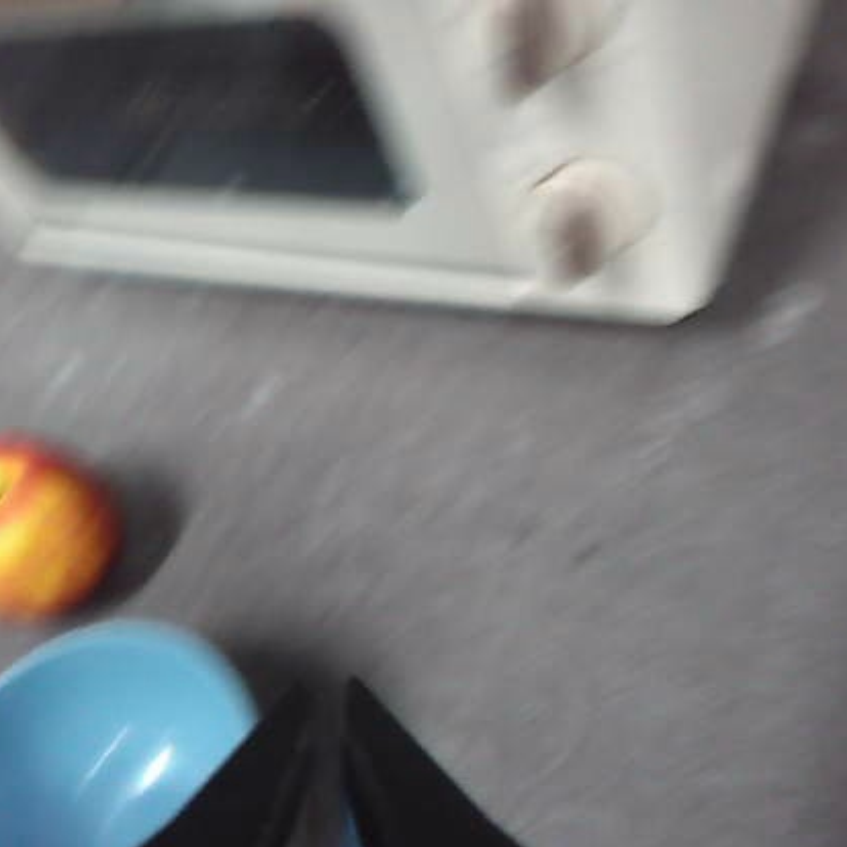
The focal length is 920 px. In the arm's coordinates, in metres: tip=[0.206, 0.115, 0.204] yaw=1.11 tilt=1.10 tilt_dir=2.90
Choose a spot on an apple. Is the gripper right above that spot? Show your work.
Apple: at (17, 524)
Where the gripper would land: below the picture
Offset right in the picture ≈ -0.170 m
Offset up in the picture ≈ 0.153 m
Picture right, in the arm's axes = (cos(yaw), sin(yaw)) = (cos(1.11), sin(1.11)) = (0.445, 0.896)
Picture up, in the arm's axes = (-sin(yaw), cos(yaw)) = (-0.896, 0.445)
Move = offset right × picture right + offset up × picture up = -0.170 × (0.445, 0.896) + 0.153 × (-0.896, 0.445) = (-0.213, -0.084) m
Goal = tip + move = (0.206, 0.115) + (-0.213, -0.084) = (-0.007, 0.031) m
Distance to move = √((-0.213)² + (-0.084)²) = 0.229 m
Lined up (within 0.02 m)? 0.229 ≥ 0.02, so no
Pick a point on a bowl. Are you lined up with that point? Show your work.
Bowl: at (72, 786)
Where the gripper would land: below the picture
Offset right in the picture ≈ -0.161 m
Offset up in the picture ≈ 0.070 m
Picture right, in the arm's axes = (cos(yaw), sin(yaw)) = (cos(1.11), sin(1.11)) = (0.445, 0.896)
Picture up, in the arm's axes = (-sin(yaw), cos(yaw)) = (-0.896, 0.445)
Move = offset right × picture right + offset up × picture up = -0.161 × (0.445, 0.896) + 0.070 × (-0.896, 0.445) = (-0.134, -0.113) m
Goal = tip + move = (0.206, 0.115) + (-0.134, -0.113) = (0.072, 0.002) m
Distance to move = √((-0.134)² + (-0.113)²) = 0.175 m
Lined up (within 0.02 m)? 0.175 ≥ 0.02, so no
